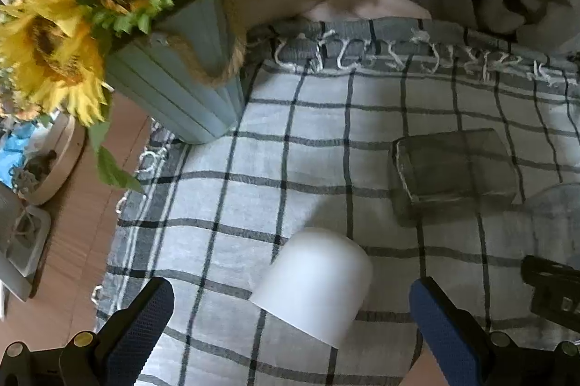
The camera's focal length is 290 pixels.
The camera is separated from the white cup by 16.0 cm.
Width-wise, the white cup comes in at 6.2 cm.
